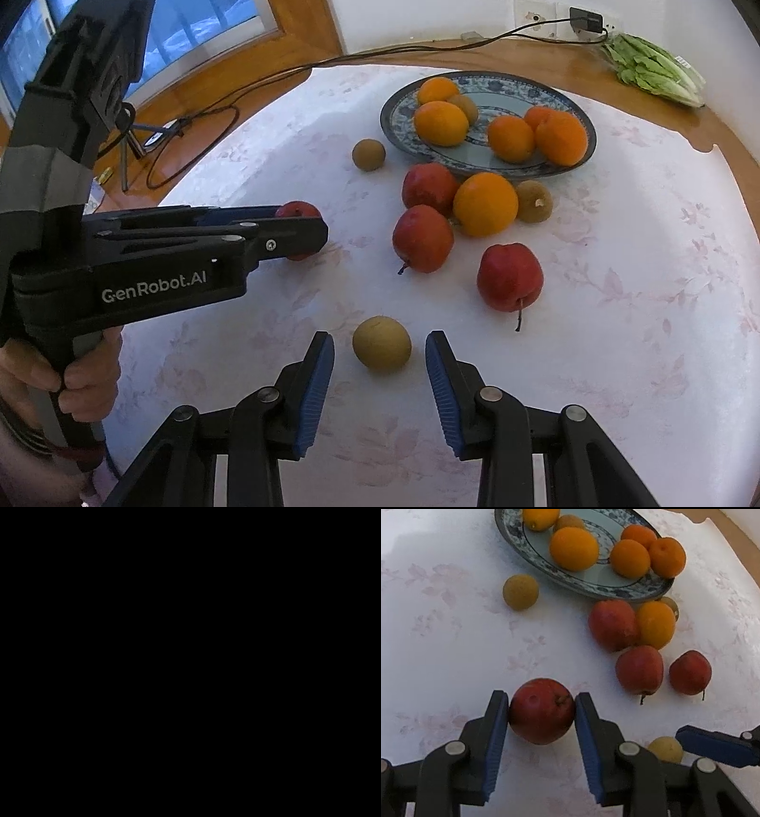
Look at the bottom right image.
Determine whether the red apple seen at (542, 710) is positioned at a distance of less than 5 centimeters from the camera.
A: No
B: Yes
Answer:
A
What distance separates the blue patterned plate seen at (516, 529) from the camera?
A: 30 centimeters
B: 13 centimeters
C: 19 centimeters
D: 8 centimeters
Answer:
C
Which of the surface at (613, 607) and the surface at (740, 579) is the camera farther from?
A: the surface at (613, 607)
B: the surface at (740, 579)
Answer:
B
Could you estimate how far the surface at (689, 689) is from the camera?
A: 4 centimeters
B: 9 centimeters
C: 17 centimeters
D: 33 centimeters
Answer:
C
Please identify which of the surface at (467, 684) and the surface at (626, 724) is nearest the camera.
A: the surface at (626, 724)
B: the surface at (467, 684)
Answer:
B
